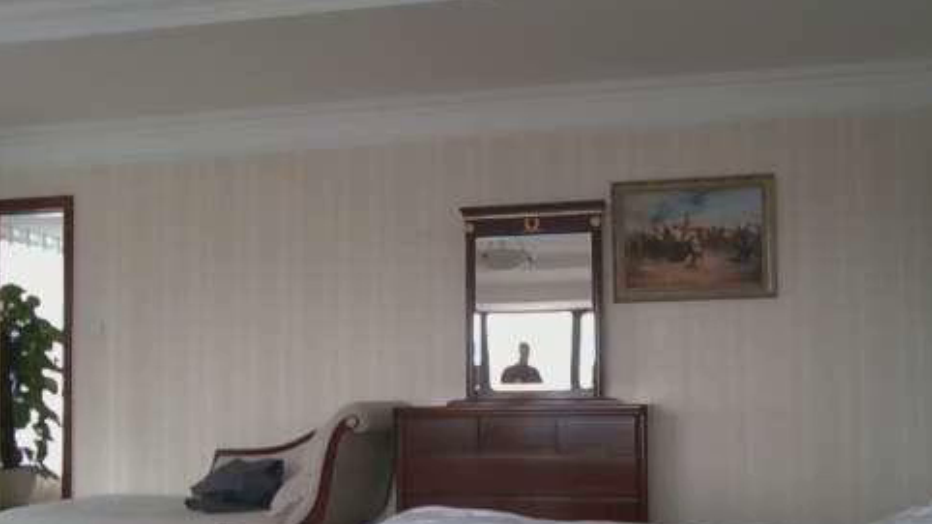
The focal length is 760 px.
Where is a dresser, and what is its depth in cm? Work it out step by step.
Position in the image: (557, 461)
Endpoints: (397, 461), (644, 461)
Span in the image = 644 - 397 = 247 px
Physical span: about 113.2 cm
Distance from the camera = focal length * physical span / span in the image = 760 * 113.2 / 247 = 348.3 cm
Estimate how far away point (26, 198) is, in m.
4.403
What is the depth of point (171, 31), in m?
3.234
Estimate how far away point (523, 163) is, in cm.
393.7
